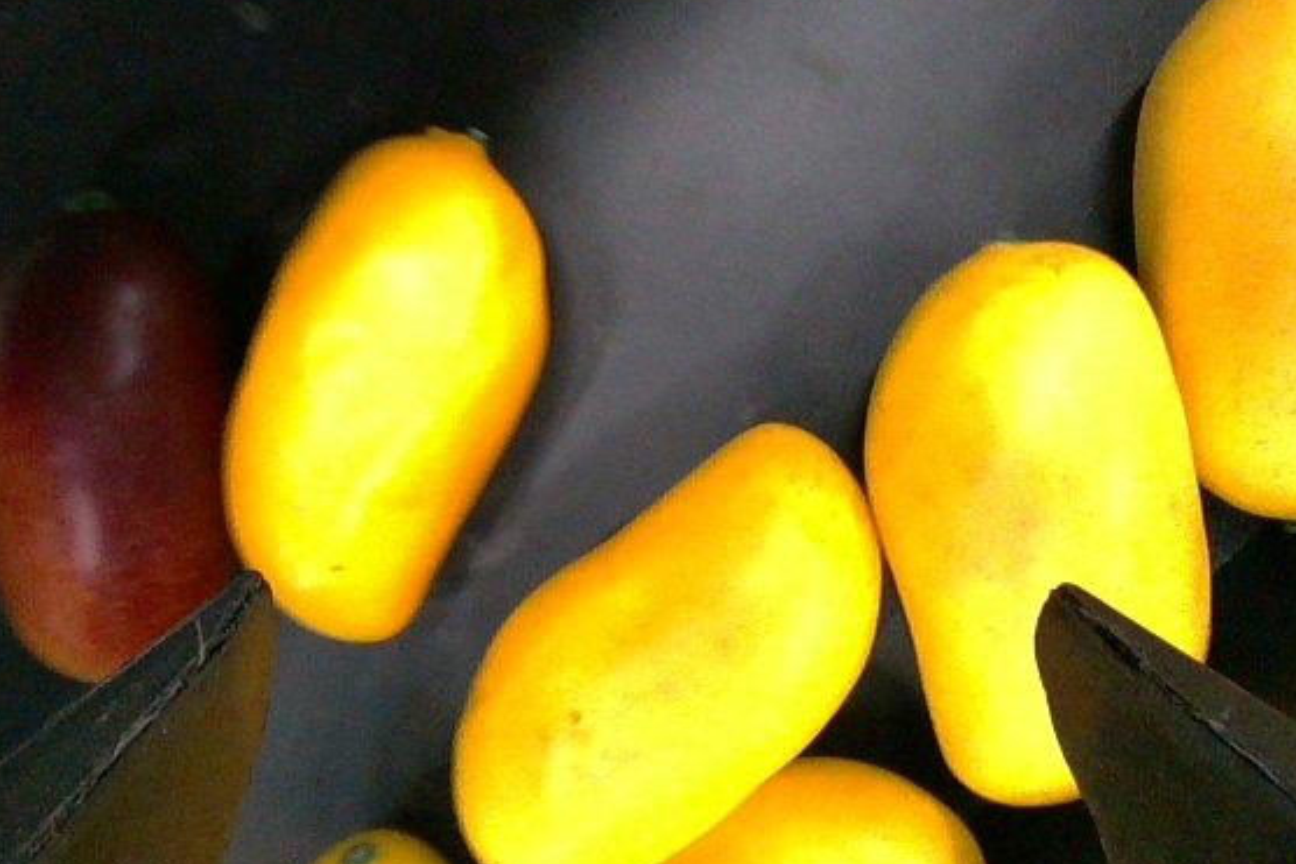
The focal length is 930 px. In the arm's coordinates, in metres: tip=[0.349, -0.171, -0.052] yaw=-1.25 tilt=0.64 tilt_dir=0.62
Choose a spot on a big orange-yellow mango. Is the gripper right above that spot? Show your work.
Big orange-yellow mango: at (1026, 445)
Where the gripper would land: (713, 552)
Error right in the image ≈ 0.059 m
Error up in the image ≈ 0.023 m
Image right, in the arm's axes = (cos(yaw), sin(yaw)) = (cos(-1.25), sin(-1.25)) = (0.315, -0.949)
Image up, in the arm's axes = (-sin(yaw), cos(yaw)) = (0.949, 0.315)
Move = error right * image right + error up * image up = 0.059 * (0.315, -0.949) + 0.023 * (0.949, 0.315) = (0.040, -0.049) m
Goal = tip + move = (0.349, -0.171) + (0.040, -0.049) = (0.389, -0.220) m
Distance to move = sqrt(0.040^2 + (-0.049)^2) = 0.063 m
Lined up (within 0.02 m)? 0.063 >= 0.02, so no
